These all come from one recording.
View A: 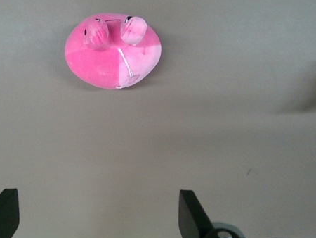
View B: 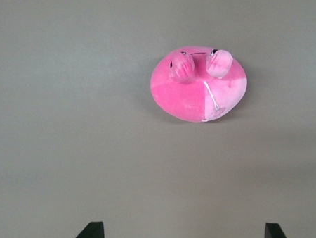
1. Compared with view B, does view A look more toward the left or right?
right
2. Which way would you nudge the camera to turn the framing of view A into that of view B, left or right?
left
